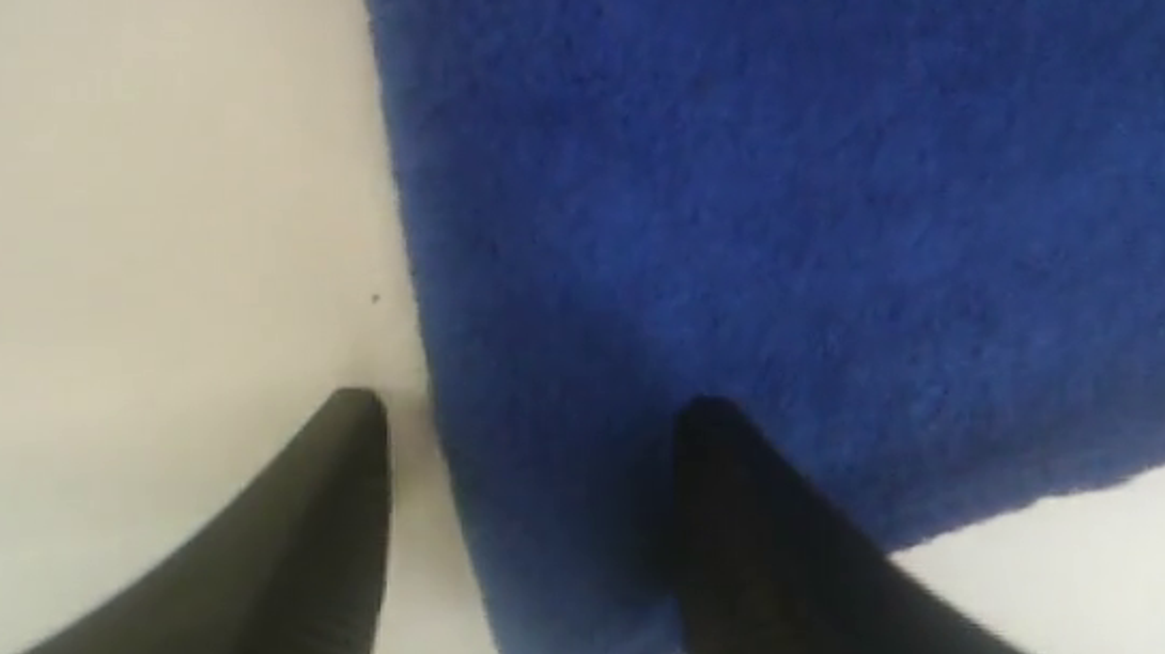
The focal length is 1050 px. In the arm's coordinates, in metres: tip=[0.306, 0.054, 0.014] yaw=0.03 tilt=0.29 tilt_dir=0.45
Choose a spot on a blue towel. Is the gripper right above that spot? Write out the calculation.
Blue towel: at (796, 41)
Spot straight below the gripper: (513, 451)
Error right in the picture ≈ 0.033 m
Error up in the picture ≈ 0.048 m
Picture right, in the arm's axes = (cos(yaw), sin(yaw)) = (cos(0.03), sin(0.03)) = (1.000, 0.030)
Picture up, in the arm's axes = (-sin(yaw), cos(yaw)) = (-0.030, 1.000)
Move = error right × picture right + error up × picture up = 0.033 × (1.000, 0.030) + 0.048 × (-0.030, 1.000) = (0.032, 0.049) m
Target = tip + move = (0.306, 0.054) + (0.032, 0.049) = (0.338, 0.103) m
Length of the move = √(0.032² + 0.049²) = 0.059 m
Lined up (within 0.02 m)? 0.059 ≥ 0.02, so no
